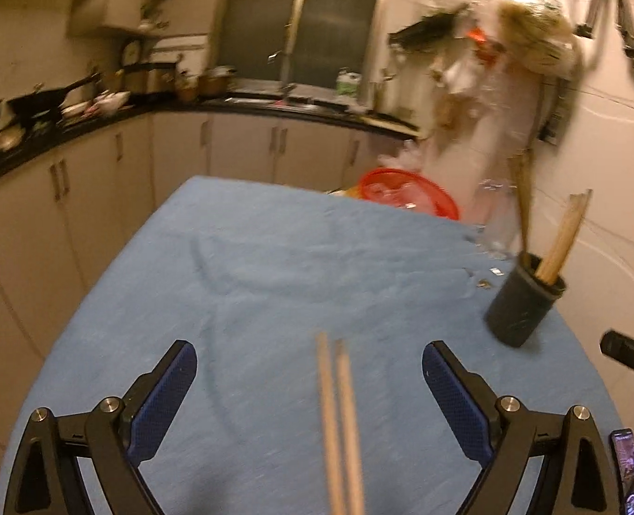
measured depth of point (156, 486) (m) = 0.12
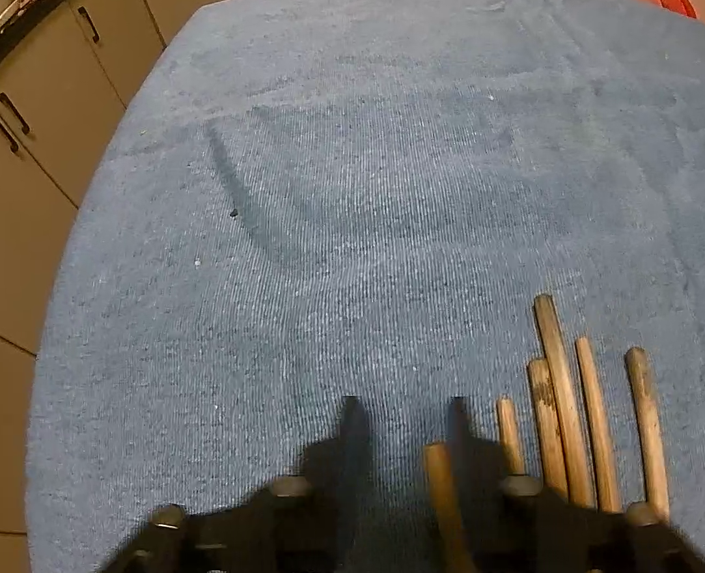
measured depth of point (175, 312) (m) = 0.15
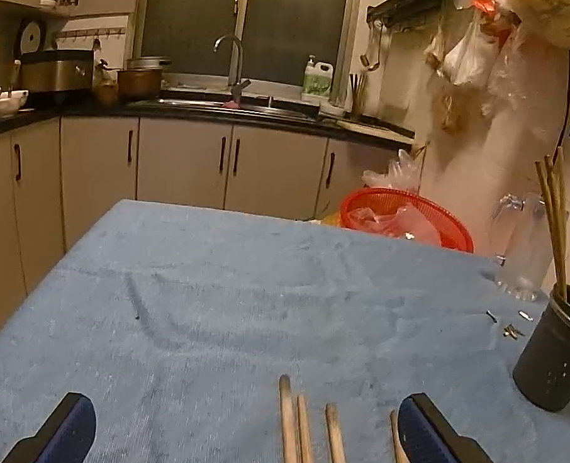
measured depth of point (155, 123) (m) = 1.40
